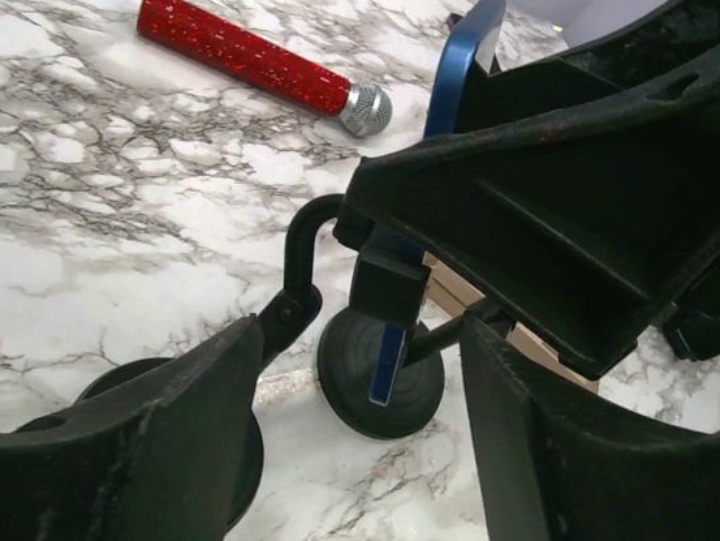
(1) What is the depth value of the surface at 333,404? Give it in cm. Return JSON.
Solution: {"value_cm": 37.7}
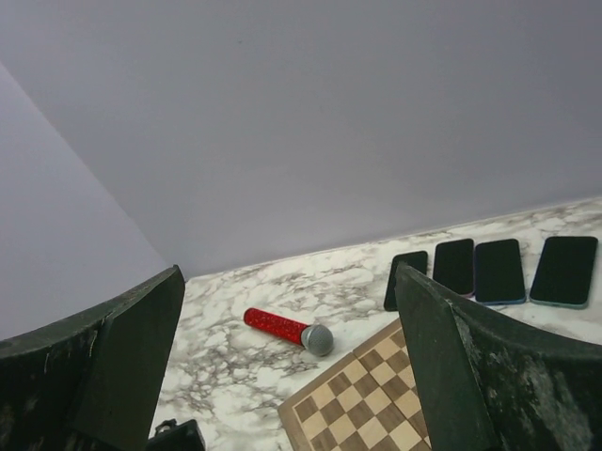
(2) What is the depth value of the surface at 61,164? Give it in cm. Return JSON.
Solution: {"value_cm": 91.6}
